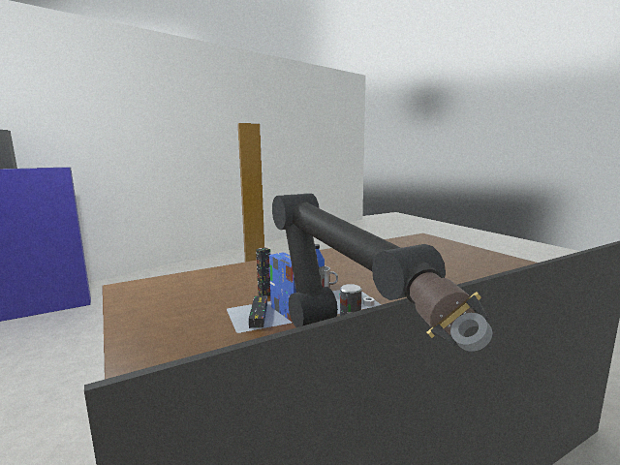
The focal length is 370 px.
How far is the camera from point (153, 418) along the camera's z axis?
668mm

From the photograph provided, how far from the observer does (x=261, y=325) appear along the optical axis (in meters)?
1.222

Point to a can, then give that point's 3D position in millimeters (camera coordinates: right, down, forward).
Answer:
[350, 298], at (135, 223, 1240)

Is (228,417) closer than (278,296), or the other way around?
(228,417)

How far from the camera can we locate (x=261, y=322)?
1219 mm

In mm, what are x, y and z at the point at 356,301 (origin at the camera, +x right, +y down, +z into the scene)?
(158, 233, 1246)

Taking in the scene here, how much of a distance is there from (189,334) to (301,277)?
43.5 cm

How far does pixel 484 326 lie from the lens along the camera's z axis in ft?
1.835

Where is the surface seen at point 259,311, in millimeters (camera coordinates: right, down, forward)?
(-174, 271, 1267)

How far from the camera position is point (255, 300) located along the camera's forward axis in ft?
4.448

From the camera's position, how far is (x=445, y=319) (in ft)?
2.033

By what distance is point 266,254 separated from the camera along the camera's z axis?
144.6 cm

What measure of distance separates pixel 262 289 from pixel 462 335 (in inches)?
38.44

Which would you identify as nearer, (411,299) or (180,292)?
(411,299)

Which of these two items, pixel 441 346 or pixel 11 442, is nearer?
pixel 441 346

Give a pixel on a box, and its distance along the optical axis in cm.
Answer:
(263, 271), 145.2 cm

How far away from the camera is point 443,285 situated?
2.079 feet

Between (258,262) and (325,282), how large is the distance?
0.299 meters

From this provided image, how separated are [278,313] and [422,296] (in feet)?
2.539
